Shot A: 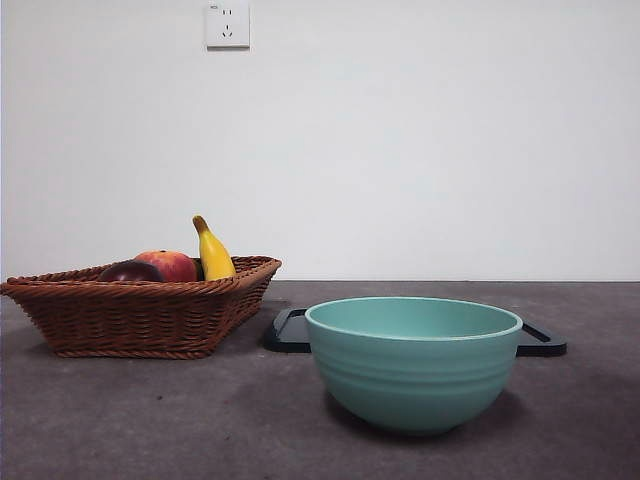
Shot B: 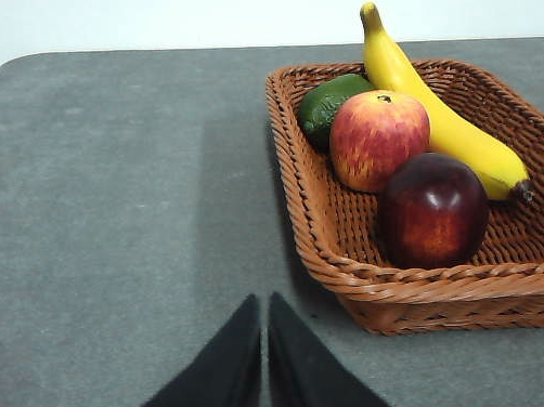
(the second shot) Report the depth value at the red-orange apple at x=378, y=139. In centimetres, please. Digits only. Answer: 32
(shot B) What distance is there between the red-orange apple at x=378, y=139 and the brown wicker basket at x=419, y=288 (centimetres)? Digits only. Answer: 14
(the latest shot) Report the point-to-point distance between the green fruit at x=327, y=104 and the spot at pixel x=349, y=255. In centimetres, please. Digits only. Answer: 14
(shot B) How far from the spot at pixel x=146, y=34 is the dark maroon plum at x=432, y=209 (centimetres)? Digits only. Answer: 54
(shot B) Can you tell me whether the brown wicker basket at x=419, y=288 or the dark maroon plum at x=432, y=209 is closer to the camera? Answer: brown wicker basket
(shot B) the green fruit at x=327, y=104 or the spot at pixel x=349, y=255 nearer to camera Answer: spot at pixel x=349, y=255
